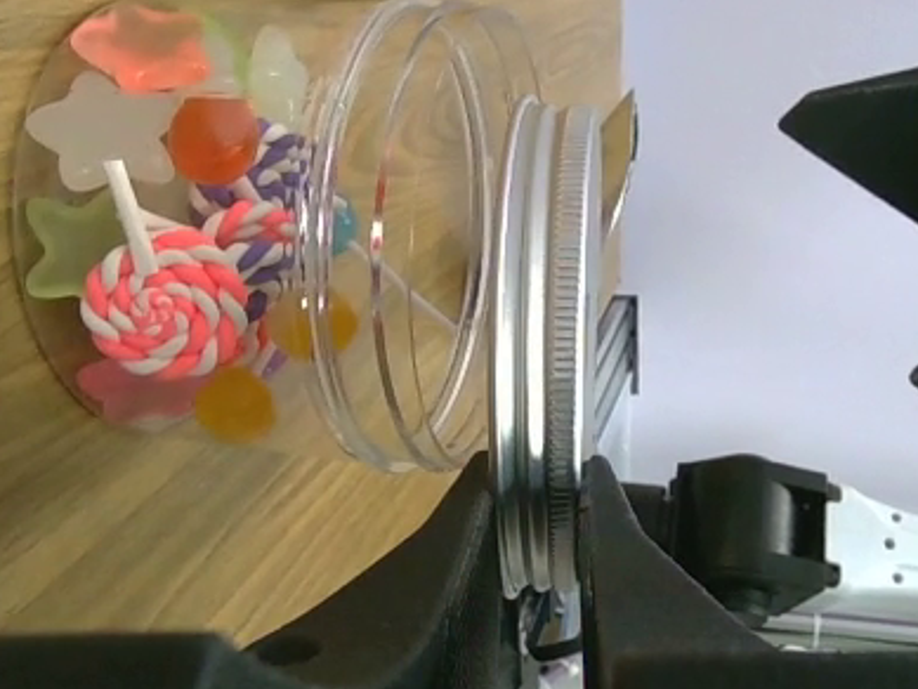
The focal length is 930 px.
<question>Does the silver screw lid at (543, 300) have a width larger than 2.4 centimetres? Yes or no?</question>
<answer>No</answer>
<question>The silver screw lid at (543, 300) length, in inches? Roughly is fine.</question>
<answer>3 inches</answer>
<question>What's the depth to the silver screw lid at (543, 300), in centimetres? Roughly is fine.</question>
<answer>12 centimetres</answer>
